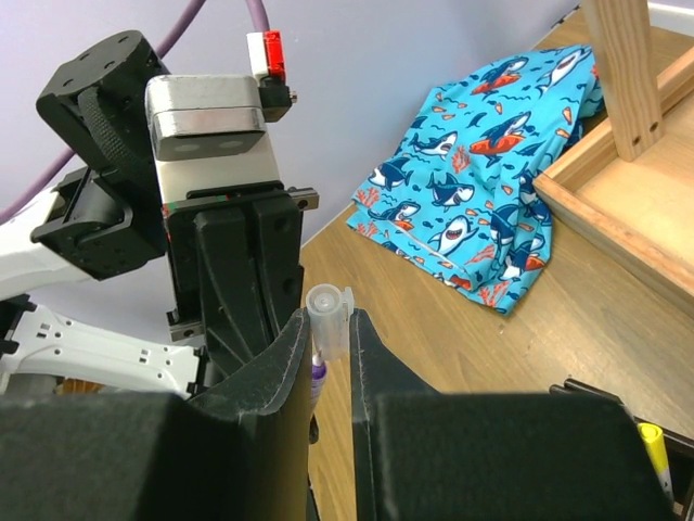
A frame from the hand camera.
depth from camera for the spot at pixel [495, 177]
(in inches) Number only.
21.4
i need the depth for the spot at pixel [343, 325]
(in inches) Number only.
5.5
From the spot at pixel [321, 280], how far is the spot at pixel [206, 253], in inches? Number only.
20.1
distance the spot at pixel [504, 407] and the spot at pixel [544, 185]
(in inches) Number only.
19.6
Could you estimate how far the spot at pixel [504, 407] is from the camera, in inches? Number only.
1.3
